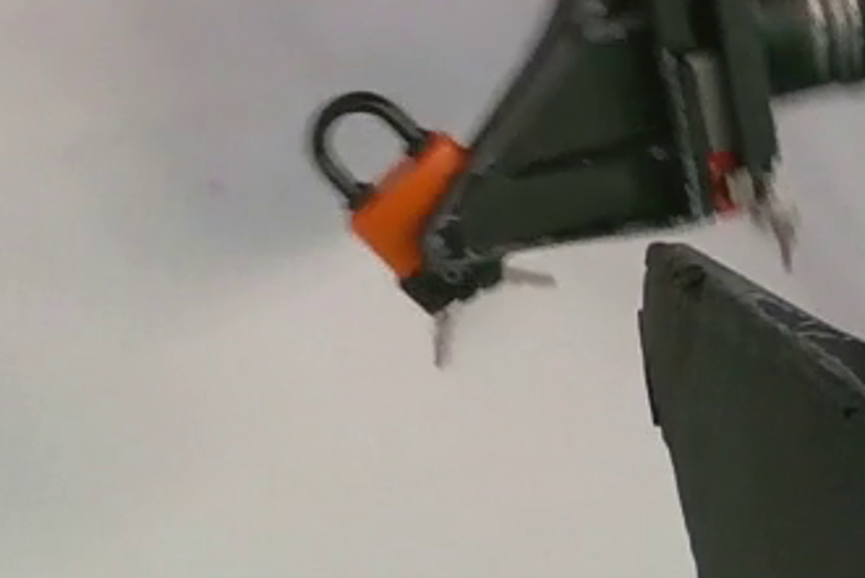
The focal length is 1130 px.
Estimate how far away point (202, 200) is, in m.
0.460
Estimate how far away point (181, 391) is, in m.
0.404
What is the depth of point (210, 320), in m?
0.427
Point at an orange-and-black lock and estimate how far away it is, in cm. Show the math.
Location: (390, 207)
Edges: (351, 227), (466, 159)
Apparent size = √((466 - 351)² + (227 - 159)²) = 134 px
Real size ≈ 4.1 cm
Distance from the camera = focal length × real size / apparent size = 1130 × 4.1 / 134 = 34.6 cm
